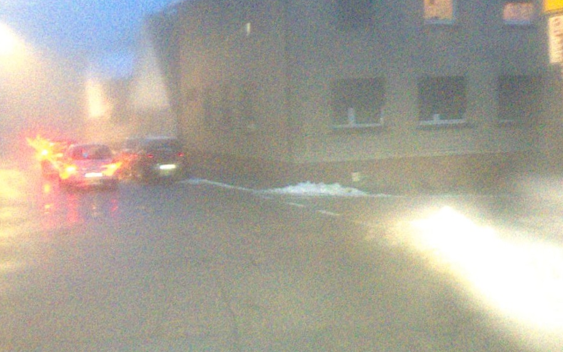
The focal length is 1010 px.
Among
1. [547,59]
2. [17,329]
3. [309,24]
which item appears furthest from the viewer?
[309,24]

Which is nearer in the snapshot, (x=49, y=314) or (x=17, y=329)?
(x=17, y=329)

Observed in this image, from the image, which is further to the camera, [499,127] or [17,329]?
[499,127]

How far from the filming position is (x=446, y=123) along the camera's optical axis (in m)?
31.7

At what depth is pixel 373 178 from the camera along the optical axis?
101ft

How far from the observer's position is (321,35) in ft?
98.6

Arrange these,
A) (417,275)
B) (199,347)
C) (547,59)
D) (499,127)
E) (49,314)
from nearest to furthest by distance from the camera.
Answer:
1. (199,347)
2. (49,314)
3. (417,275)
4. (547,59)
5. (499,127)

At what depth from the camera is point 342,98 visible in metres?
30.7

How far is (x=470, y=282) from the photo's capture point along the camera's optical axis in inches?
432

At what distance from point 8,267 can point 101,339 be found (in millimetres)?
5148

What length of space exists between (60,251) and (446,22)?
62.6 ft

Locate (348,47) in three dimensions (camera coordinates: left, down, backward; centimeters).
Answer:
(-200, -369, -3041)

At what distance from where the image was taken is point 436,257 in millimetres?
12317

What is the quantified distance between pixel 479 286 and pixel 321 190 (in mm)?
18151

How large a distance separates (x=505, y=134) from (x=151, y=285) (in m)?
22.8

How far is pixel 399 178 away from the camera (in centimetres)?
3106

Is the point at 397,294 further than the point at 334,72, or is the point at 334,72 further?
the point at 334,72

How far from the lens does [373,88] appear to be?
3078 cm

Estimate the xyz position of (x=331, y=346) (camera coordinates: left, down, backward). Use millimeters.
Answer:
(-382, 1228, -7706)

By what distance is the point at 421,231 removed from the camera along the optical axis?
14011mm

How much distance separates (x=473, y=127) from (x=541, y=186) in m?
3.10

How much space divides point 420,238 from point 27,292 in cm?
531

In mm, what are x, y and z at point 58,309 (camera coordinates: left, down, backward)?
(2043, 1172, -9732)
